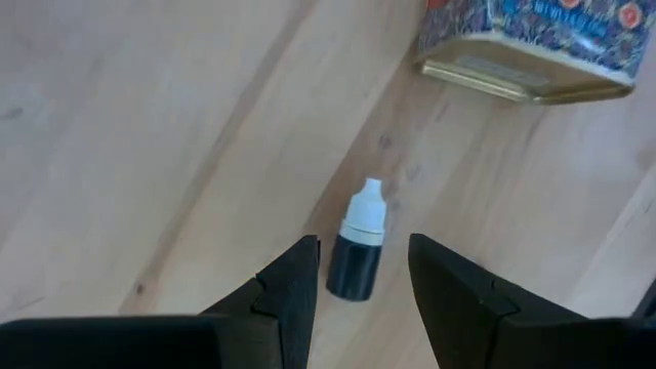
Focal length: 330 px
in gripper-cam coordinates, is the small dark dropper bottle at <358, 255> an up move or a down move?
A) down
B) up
A)

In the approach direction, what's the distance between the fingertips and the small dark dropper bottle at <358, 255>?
15 mm

